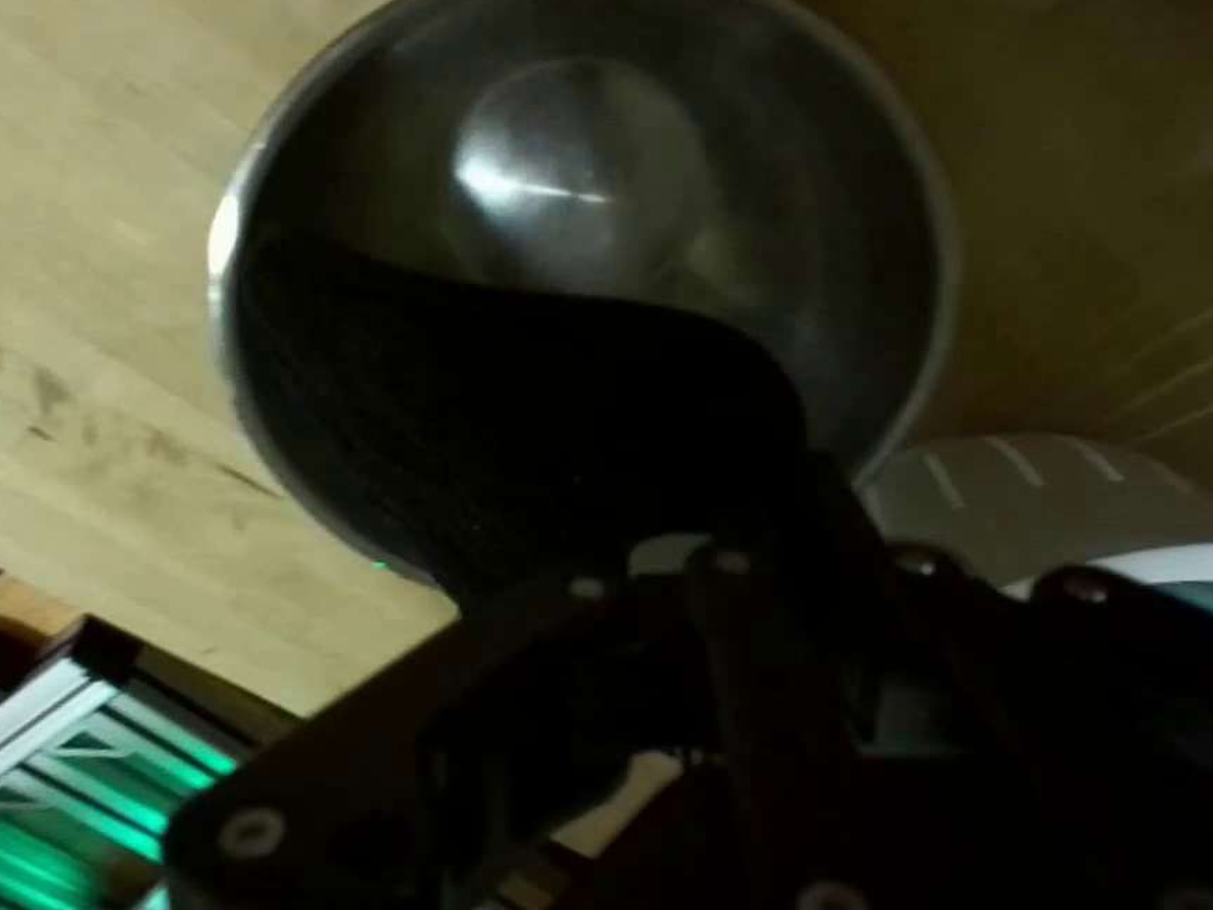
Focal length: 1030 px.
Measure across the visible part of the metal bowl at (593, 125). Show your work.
Real span ~ 19.9 cm
Edge pixels: (212, 232), (948, 209)
Span in the image = sqrt((948 - 212)**2 + (232 - 209)**2) = 736 px
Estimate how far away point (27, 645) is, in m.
0.60
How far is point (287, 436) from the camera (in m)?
0.31
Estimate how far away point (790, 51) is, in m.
0.29
